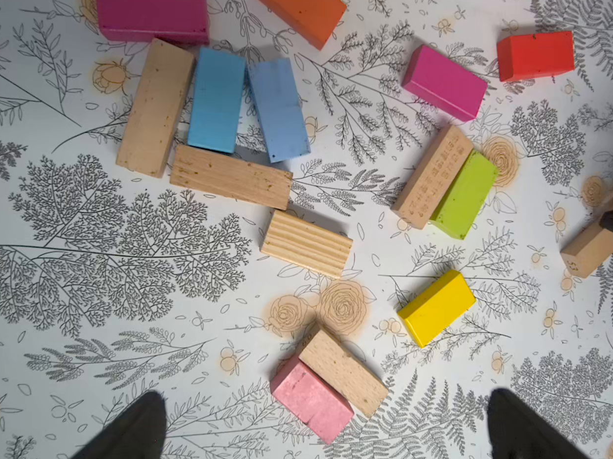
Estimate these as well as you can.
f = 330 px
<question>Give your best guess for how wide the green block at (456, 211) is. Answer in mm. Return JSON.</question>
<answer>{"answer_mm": 30}</answer>
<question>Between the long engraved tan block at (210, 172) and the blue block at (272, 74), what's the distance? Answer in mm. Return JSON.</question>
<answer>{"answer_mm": 72}</answer>
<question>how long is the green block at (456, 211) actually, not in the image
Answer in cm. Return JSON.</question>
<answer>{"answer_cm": 6.2}</answer>
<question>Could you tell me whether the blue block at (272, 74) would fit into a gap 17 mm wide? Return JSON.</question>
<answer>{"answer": false}</answer>
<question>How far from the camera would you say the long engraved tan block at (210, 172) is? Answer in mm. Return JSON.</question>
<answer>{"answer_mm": 211}</answer>
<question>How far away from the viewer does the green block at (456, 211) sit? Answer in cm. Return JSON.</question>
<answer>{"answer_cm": 25.4}</answer>
